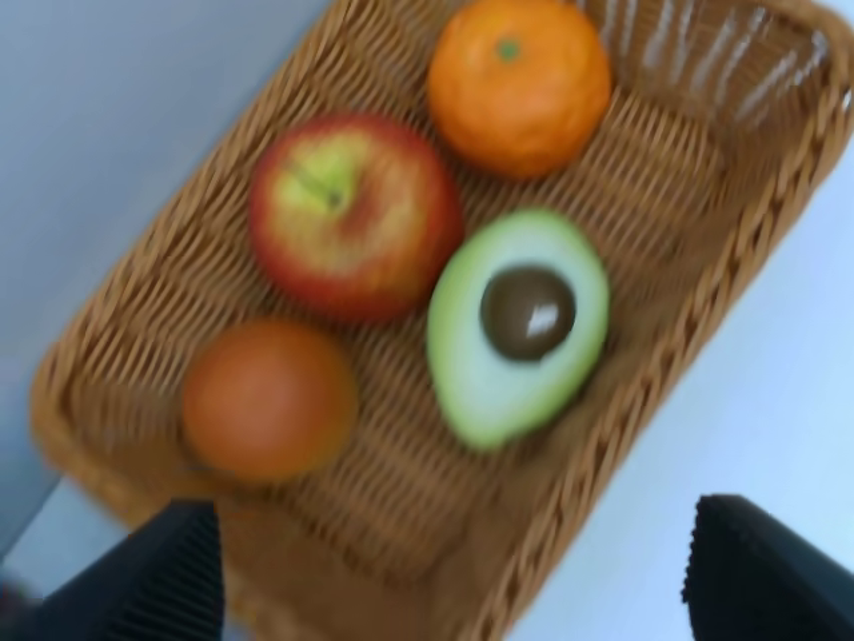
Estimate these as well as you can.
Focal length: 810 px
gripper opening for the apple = 7.2 centimetres.
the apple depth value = 26.4 centimetres.
